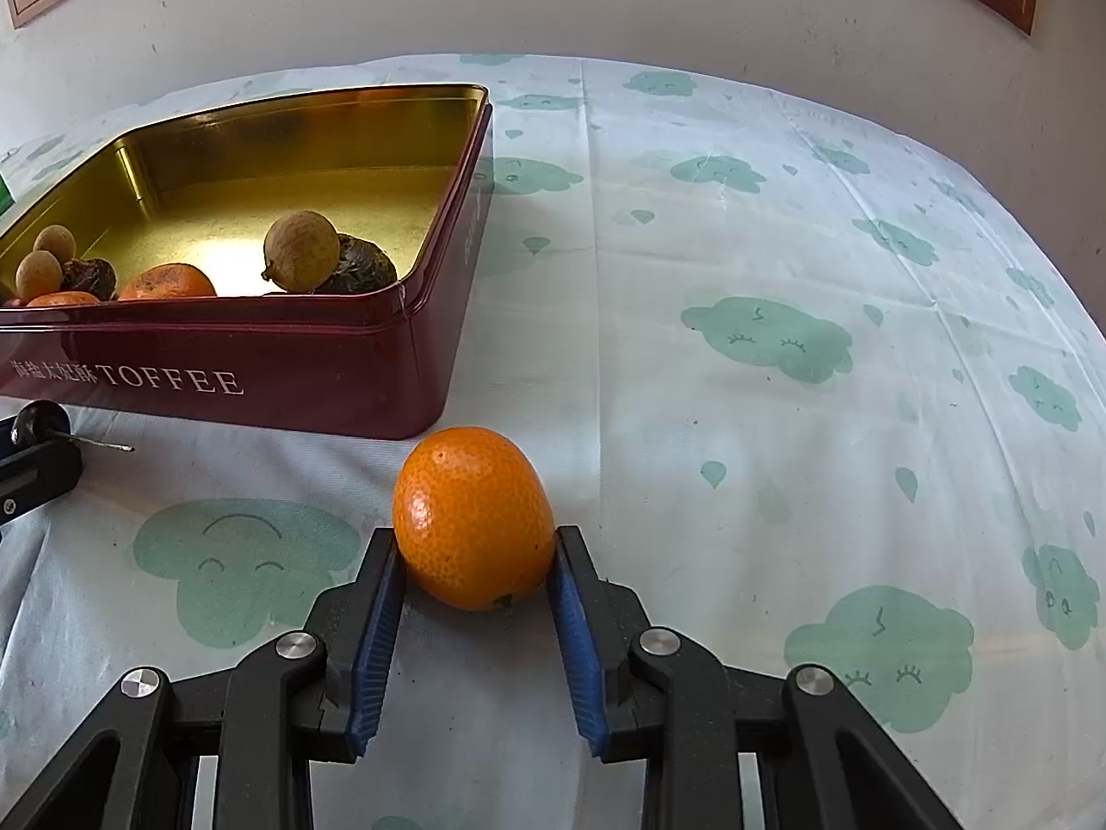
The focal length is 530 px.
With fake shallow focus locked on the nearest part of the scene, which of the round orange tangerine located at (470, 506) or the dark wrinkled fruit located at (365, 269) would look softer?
the dark wrinkled fruit

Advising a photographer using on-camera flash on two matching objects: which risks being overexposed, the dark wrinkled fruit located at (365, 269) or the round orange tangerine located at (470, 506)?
the round orange tangerine

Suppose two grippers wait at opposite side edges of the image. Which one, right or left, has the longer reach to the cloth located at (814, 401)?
left

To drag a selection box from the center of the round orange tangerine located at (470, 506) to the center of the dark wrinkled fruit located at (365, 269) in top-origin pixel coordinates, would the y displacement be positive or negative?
negative

